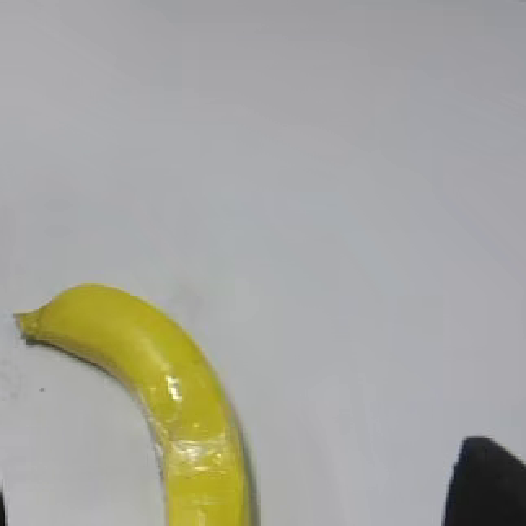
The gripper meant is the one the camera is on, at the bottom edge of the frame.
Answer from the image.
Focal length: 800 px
1. The banana at (196, 505): how far in front of the fingers, along the direction the hand points in cm? Round it. Just the number.
15
2. sideways move needed to align with the banana at (196, 505) in cm? Round it.
1 left
